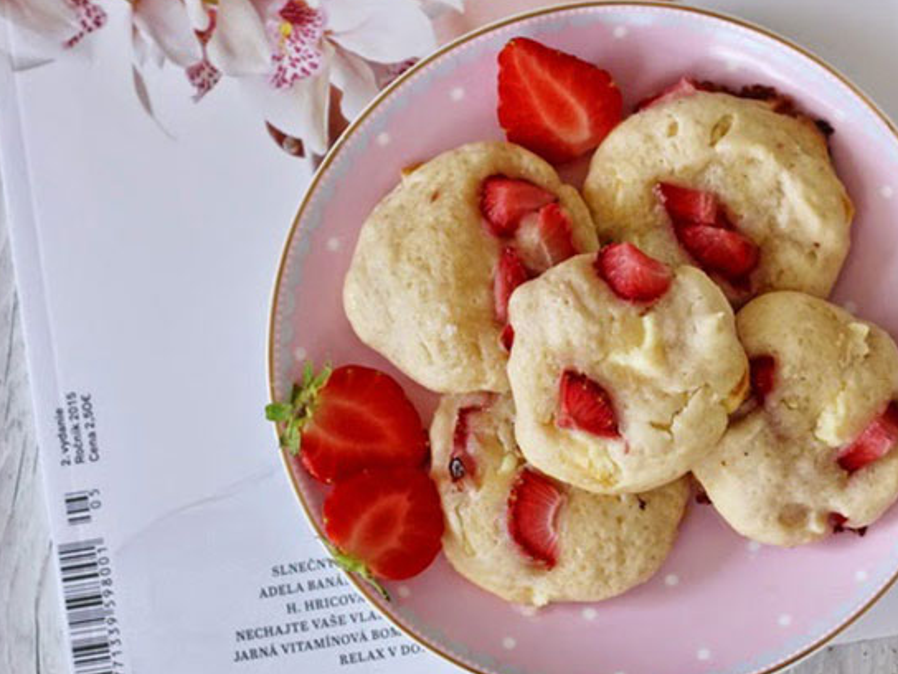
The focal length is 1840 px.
(1) Using depth, how far is the strawberry stem at [297, 407] from the strawberry slice at [349, 422]? No need to be exact.
Solution: ~11 mm
(2) Find the depth of the strawberry slice at [349, 422]. No need to be exact.
Solution: ~379 mm
(3) Are the camera and the strawberry cookie at [725, 189] separated by more than 210 mm? True or false?
Solution: true
